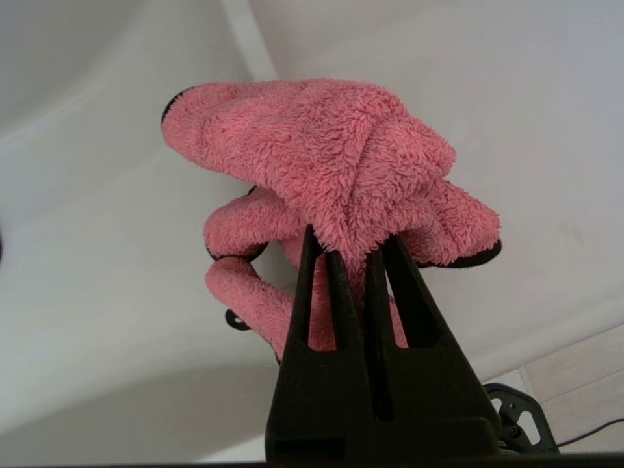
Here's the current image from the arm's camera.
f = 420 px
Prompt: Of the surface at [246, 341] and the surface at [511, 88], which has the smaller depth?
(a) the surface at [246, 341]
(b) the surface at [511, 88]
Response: b

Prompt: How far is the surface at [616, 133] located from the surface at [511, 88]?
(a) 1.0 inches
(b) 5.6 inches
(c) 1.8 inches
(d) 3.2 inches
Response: d

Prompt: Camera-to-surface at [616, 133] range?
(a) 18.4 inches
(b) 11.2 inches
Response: b

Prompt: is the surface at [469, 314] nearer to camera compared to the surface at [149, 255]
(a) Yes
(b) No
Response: a

